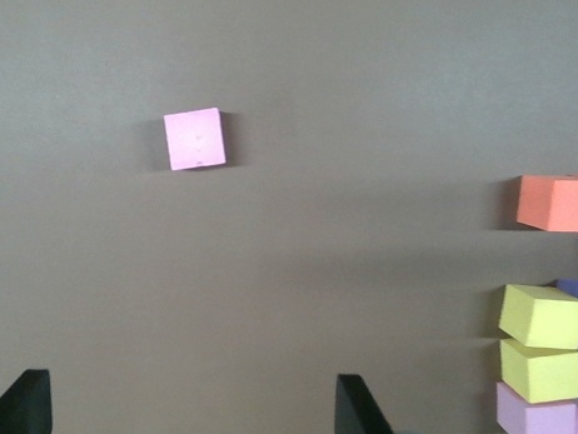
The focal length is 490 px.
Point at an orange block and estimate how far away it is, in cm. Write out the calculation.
Pixel: (558, 204)
Edge pixels: (558, 230), (564, 177)
Size in pixels = sqrt((564 - 558)**2 + (230 - 177)**2) = 53 px
Physical size ~ 6.0 cm
Depth = focal length * physical size / size in pixels = 490 * 6.0 / 53 = 55.5 cm
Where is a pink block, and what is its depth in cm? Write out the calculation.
Pixel: (193, 133)
Edge pixels: (191, 112), (198, 166)
Size in pixels = sqrt((198 - 191)**2 + (166 - 112)**2) = 54 px
Physical size ~ 6.0 cm
Depth = focal length * physical size / size in pixels = 490 * 6.0 / 54 = 54.4 cm
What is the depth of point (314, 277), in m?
0.62
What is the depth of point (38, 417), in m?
0.14
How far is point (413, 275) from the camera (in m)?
0.62
